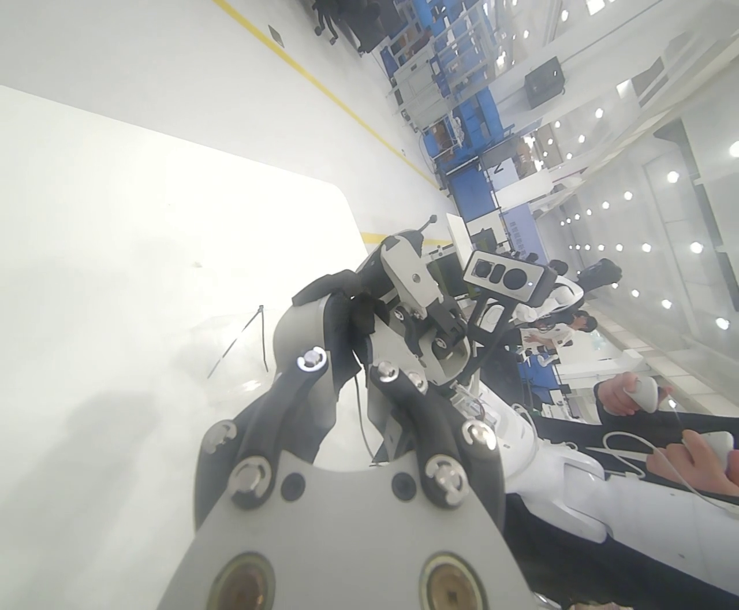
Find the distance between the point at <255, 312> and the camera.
The depth of the point at <255, 312> is 0.38 m.

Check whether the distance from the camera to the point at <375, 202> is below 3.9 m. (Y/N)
Y

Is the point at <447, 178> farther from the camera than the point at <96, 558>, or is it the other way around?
Of the point at <447, 178> and the point at <96, 558>, the one with the larger depth is the point at <447, 178>.

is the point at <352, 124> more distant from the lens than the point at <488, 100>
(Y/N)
N

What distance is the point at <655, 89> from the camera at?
Along the camera's viewing axis, the point at <655, 89> is 5.33 m out.

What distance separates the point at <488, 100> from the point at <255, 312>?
The distance of the point at <488, 100> from the point at <255, 312> is about 6.87 m.

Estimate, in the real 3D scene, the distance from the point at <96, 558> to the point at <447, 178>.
The distance from the point at <96, 558> to the point at <447, 178> is 6.94 m.

